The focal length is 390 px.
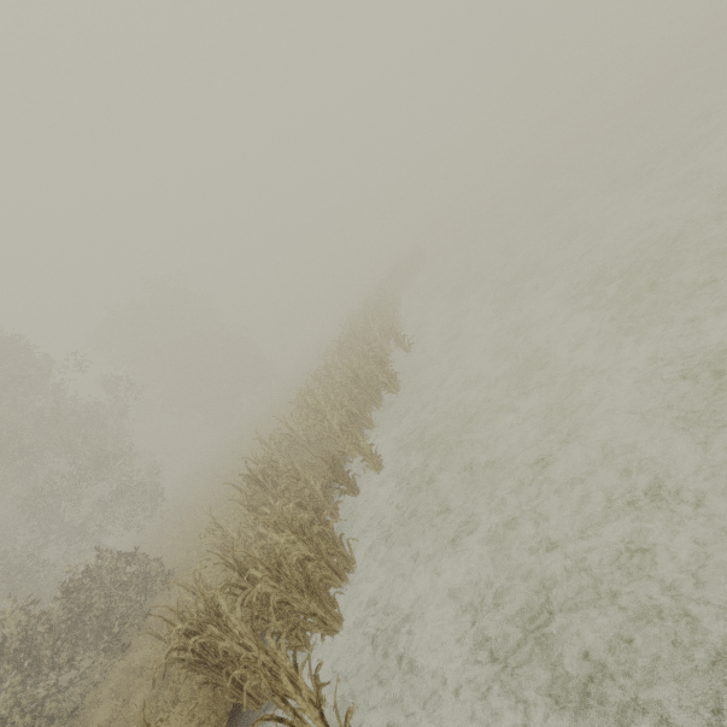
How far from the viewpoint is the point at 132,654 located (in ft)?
30.6

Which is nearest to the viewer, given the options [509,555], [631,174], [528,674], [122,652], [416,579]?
[528,674]

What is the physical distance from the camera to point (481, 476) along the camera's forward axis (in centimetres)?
657

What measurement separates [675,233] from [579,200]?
8.77 metres

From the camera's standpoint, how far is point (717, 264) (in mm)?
6633

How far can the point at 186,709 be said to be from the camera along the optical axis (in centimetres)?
583

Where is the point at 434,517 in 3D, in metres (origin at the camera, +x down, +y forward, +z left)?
(2.58, 6.48, -1.19)

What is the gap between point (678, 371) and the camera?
5454mm

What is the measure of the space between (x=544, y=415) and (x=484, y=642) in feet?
12.7

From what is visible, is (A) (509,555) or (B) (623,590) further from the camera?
(A) (509,555)

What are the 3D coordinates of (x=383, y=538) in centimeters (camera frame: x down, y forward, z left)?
(312, 691, -37)

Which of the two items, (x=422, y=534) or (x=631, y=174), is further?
(x=631, y=174)

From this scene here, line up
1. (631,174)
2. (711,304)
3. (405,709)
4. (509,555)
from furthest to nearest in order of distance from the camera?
(631,174)
(711,304)
(509,555)
(405,709)

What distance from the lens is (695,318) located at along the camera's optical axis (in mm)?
6023

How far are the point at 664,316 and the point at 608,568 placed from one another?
4673 millimetres

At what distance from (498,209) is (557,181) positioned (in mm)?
9413

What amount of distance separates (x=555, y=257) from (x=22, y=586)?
81.8 feet

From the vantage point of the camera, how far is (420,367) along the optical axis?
13318 mm

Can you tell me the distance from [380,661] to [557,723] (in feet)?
7.47

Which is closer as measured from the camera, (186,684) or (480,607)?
(480,607)

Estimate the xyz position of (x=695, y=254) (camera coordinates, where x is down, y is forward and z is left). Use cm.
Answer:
(-207, 734, -633)

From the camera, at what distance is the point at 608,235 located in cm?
1119
